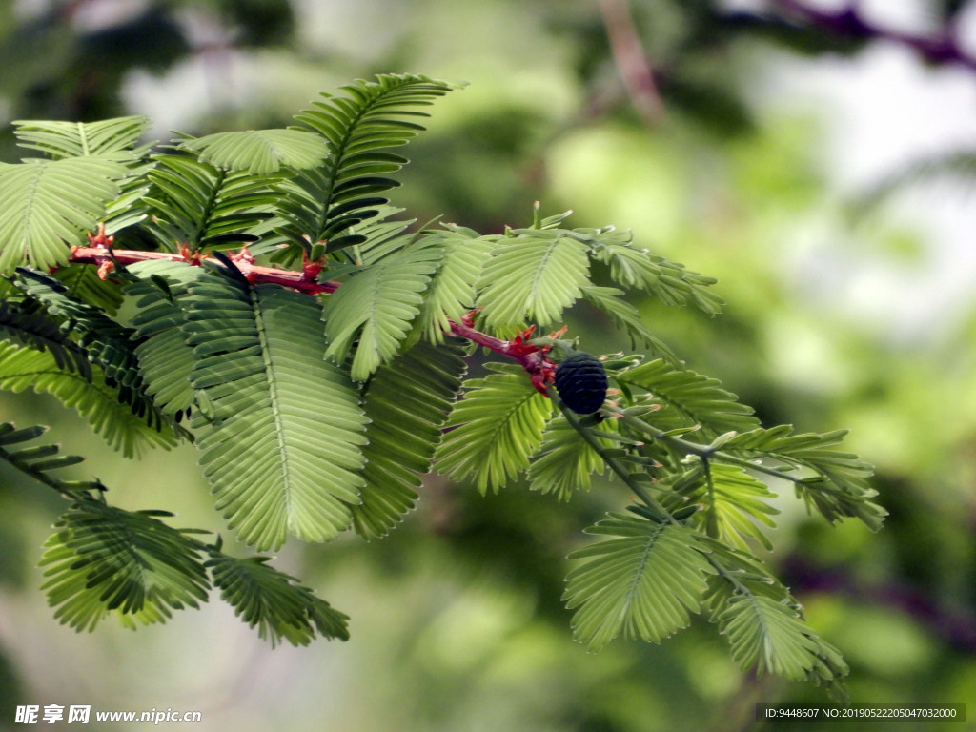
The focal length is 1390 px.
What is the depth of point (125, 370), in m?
0.38
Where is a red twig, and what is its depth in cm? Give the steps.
Position in the image: (312, 286)
Edge pixels: (73, 247), (554, 364)
Span in pixels = √((554 - 73)² + (364 - 247)²) = 495 px
Real span ≈ 14.2 cm
Distance from the camera = focal length × real span / span in pixels = 1390 × 14.2 / 495 = 39.9 cm
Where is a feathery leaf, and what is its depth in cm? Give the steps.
Position in the image: (403, 431)
Edge pixels: (368, 536), (433, 347)
Span in pixels = √((433 - 368)² + (536 - 347)²) = 200 px
Real span ≈ 5.6 cm
Distance from the camera = focal length × real span / span in pixels = 1390 × 5.6 / 200 = 38.9 cm
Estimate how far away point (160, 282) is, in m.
0.39
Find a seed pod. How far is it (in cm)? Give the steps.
Position in the image: (581, 382)
Edge pixels: (574, 354), (590, 413)
Span in pixels = √((590 - 574)² + (413 - 354)²) = 61 px
Real span ≈ 1.7 cm
Distance from the camera = focal length × real span / span in pixels = 1390 × 1.7 / 61 = 38.7 cm
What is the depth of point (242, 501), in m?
0.36
